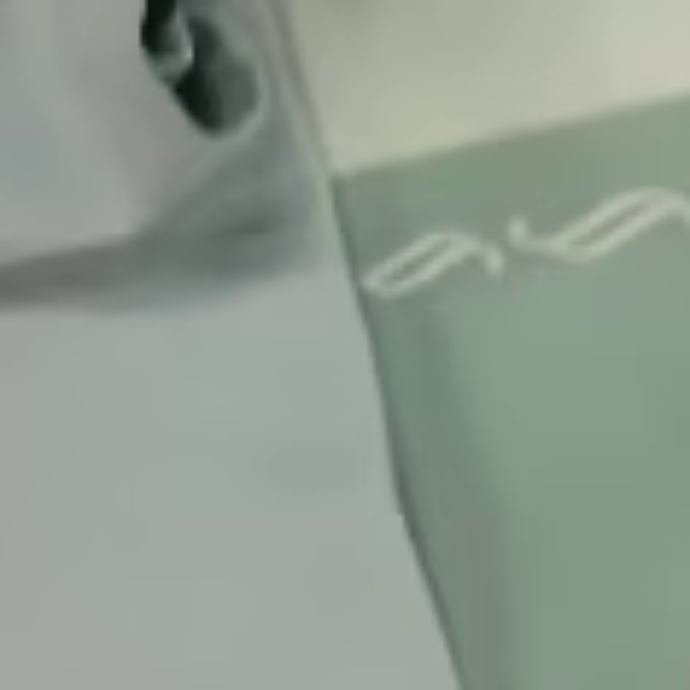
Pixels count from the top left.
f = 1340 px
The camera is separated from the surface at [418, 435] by 267 millimetres.
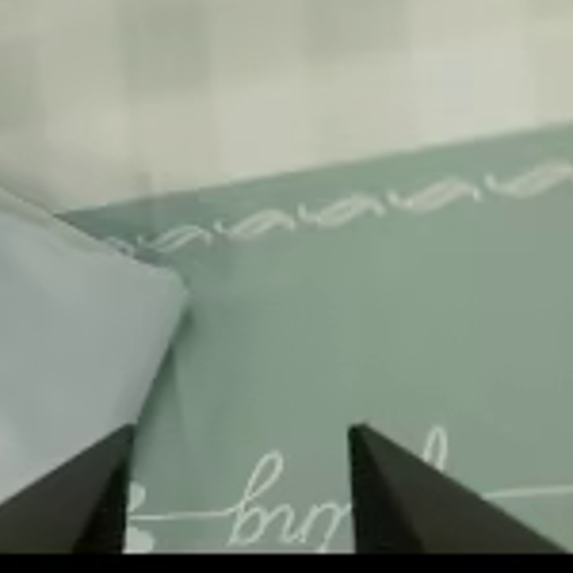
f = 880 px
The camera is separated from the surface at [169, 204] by 367 millimetres.
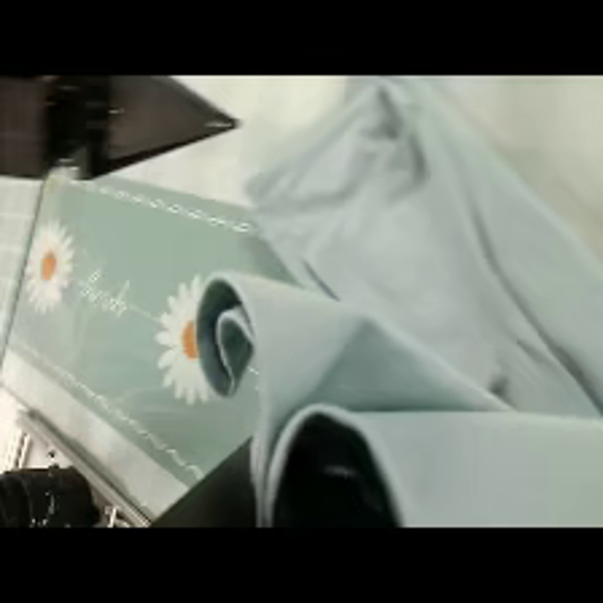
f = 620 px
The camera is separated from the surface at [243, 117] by 575 millimetres.
